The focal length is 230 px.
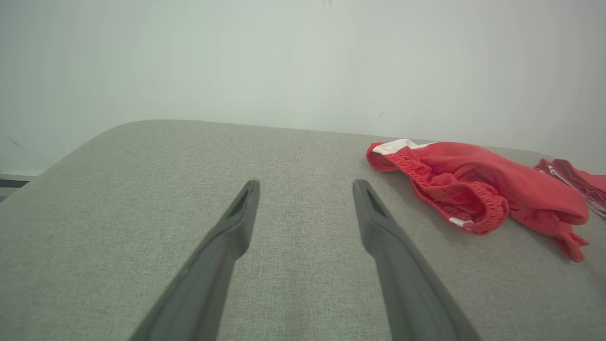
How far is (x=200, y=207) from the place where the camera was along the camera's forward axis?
256mm

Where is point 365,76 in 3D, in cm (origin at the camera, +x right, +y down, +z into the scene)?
(16.1, -27.1, 59.2)

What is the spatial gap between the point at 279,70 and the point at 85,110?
0.529 m

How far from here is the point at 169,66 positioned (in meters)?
0.546

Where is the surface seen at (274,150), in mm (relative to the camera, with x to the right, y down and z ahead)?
(-48, -47, 372)

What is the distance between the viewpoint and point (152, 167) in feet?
1.013

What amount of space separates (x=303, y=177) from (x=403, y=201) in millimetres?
136

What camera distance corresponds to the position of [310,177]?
1.045 feet

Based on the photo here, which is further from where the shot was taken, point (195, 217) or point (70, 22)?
point (70, 22)

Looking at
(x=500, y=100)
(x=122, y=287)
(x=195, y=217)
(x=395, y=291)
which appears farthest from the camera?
(x=500, y=100)

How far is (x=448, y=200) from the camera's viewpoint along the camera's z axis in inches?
10.22

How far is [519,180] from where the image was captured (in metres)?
0.251

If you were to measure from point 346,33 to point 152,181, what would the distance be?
52.4cm

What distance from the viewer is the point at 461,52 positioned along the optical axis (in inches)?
22.58

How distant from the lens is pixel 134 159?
1.067ft

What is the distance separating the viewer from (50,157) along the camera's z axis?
64.5cm

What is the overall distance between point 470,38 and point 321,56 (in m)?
0.382

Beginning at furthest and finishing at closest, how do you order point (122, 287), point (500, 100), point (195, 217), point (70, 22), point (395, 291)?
point (500, 100) > point (70, 22) > point (195, 217) > point (122, 287) > point (395, 291)

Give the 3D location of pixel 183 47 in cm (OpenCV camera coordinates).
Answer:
(-28.4, -31.4, 52.8)

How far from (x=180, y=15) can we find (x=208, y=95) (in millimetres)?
179

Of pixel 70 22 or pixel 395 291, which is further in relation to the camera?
pixel 70 22

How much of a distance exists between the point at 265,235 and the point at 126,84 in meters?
0.600

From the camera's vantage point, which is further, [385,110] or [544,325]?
[385,110]
